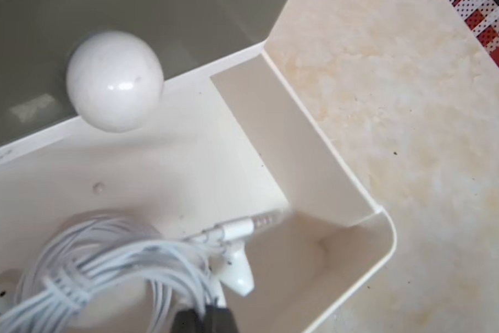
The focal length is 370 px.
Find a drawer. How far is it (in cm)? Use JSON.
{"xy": [233, 153], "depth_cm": 22.7}
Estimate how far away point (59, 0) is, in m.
0.092
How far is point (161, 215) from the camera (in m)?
0.197
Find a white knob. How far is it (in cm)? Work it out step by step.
Location: (112, 69)
Endpoints: (115, 31), (115, 131)
Size in the image = 131 - 31 = 100 px
Actual size ~ 2.7 cm
Depth = focal length * actual size / size in the image = 370 * 2.7 / 100 = 10.0 cm
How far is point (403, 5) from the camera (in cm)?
49.4
